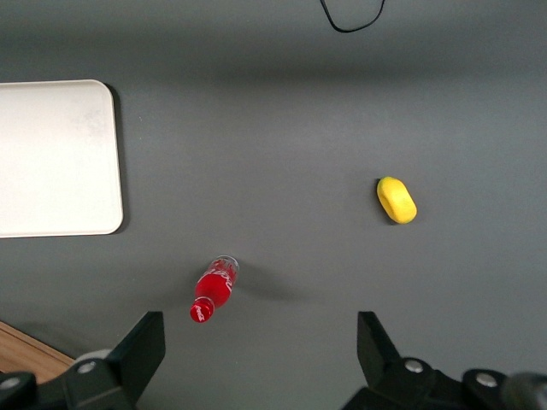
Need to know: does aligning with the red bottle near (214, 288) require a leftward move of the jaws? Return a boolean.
true

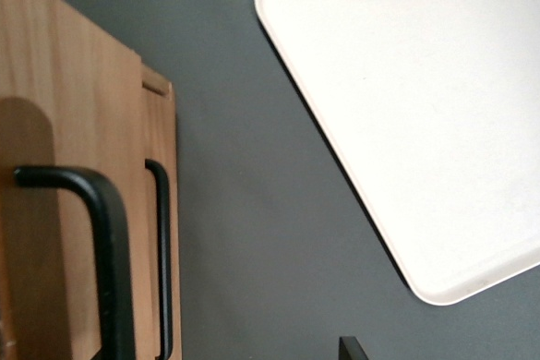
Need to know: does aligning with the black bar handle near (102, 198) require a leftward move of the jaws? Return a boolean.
true

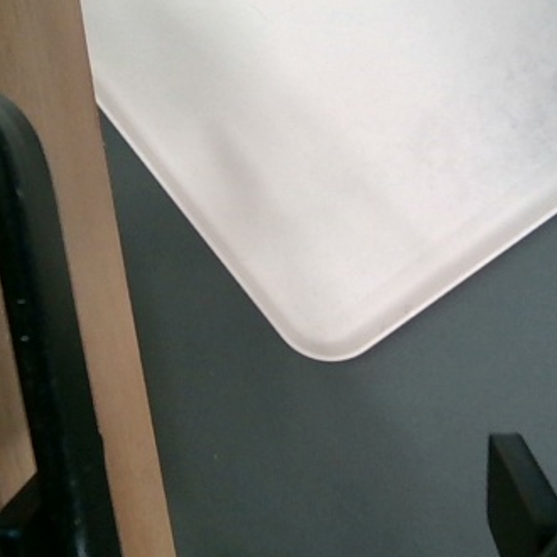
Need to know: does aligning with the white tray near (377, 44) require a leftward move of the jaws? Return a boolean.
false

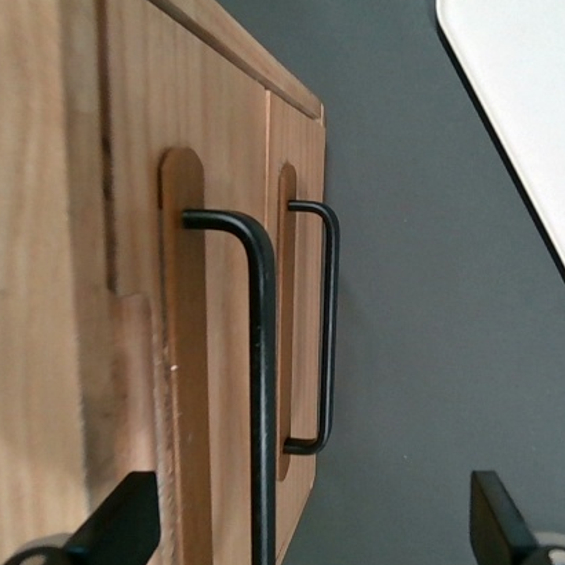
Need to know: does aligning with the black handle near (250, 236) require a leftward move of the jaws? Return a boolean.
true

